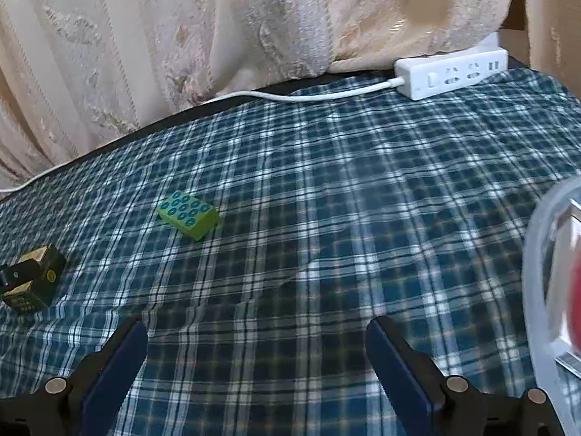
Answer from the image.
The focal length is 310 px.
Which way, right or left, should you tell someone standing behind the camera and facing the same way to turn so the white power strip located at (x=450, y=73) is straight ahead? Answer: right
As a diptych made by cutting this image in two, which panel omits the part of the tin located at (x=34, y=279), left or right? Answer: right
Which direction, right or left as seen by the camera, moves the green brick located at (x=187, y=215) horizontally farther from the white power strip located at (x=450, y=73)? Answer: left
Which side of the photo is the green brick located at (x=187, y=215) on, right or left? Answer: left
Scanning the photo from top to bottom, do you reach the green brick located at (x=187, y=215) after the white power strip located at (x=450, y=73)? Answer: yes
